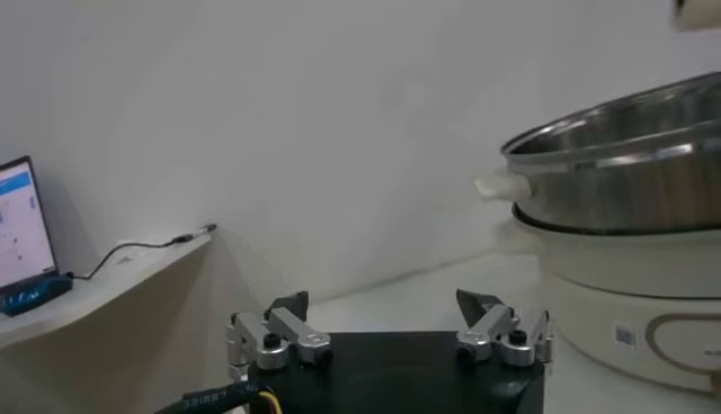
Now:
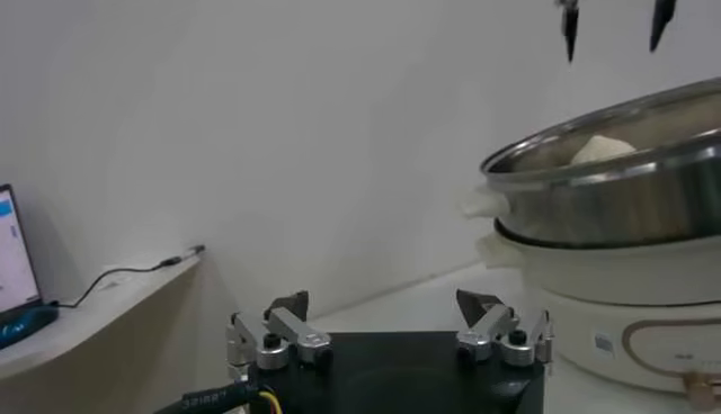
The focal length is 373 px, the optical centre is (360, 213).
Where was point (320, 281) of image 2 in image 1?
[330, 265]
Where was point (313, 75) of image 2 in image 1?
[330, 54]
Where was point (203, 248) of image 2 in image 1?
[215, 226]
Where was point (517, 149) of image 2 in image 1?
[542, 133]
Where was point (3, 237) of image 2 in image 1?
[22, 209]
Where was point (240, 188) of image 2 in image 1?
[253, 167]
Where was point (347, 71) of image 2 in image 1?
[365, 50]
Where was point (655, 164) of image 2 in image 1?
[691, 145]
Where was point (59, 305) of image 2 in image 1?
[73, 276]
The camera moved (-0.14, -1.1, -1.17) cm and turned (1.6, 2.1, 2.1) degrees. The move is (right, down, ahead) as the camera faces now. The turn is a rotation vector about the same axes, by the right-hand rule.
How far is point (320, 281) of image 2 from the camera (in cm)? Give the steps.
Match in image 1: (330, 265)
Lens distortion: small
Without the rotation = (330, 265) rotated by (-1.6, -2.1, -2.1) degrees = (318, 277)
Parallax in y = 277 - 281 = -4 px, too small to triangulate
Estimated depth ≈ 75.9 cm
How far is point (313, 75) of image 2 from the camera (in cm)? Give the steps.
Match in image 1: (330, 54)
Lens distortion: small
Without the rotation = (330, 54) rotated by (-1.6, -2.1, -2.1) degrees = (311, 67)
Parallax in y = 67 - 75 = -8 px, too small to triangulate
Estimated depth ≈ 66.4 cm
